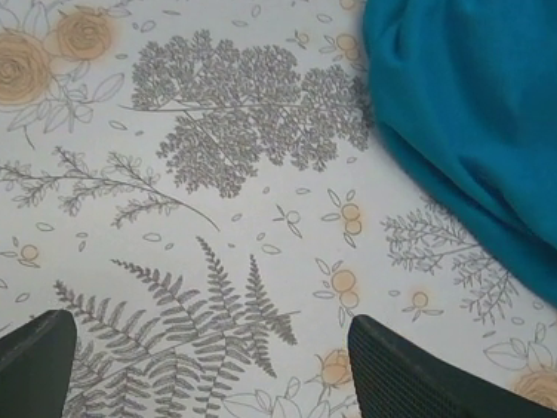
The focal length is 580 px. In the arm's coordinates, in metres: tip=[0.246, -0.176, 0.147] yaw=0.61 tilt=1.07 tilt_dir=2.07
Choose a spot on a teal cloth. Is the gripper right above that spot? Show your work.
Teal cloth: at (535, 65)
Going straight down, the gripper lands at: (157, 344)
Offset right in the image ≈ 0.181 m
Offset up in the image ≈ 0.138 m
Image right, in the arm's axes = (cos(yaw), sin(yaw)) = (cos(0.61), sin(0.61)) = (0.820, 0.573)
Image up, in the arm's axes = (-sin(yaw), cos(yaw)) = (-0.573, 0.820)
Move = offset right · image right + offset up · image up = 0.181 · (0.820, 0.573) + 0.138 · (-0.573, 0.820) = (0.069, 0.217) m
Goal = tip + move = (0.246, -0.176) + (0.069, 0.217) = (0.315, 0.041) m
Distance to move = √(0.069² + 0.217²) = 0.228 m
Lined up (within 0.02 m)? 0.228 ≥ 0.02, so no
